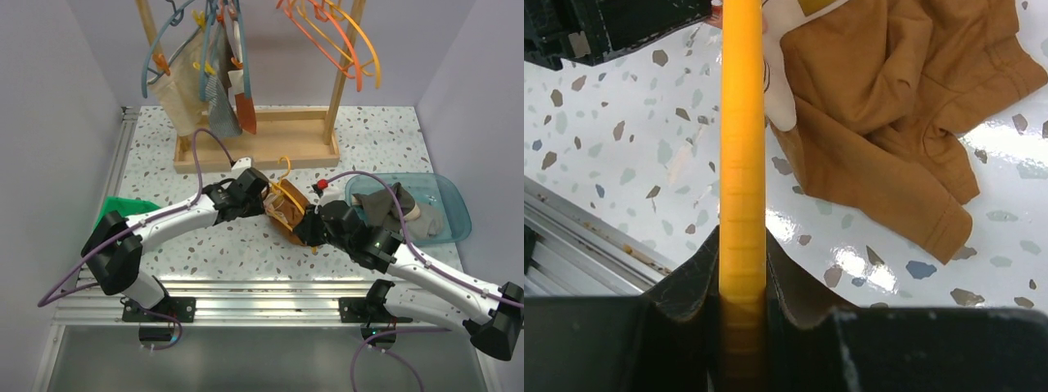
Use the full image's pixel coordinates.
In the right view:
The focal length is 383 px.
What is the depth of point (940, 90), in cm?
24.6
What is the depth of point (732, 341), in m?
0.083
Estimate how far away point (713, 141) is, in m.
0.326
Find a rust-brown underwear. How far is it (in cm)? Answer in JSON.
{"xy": [885, 96], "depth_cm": 24.0}
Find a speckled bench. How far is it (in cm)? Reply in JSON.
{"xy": [623, 125], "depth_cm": 36.6}
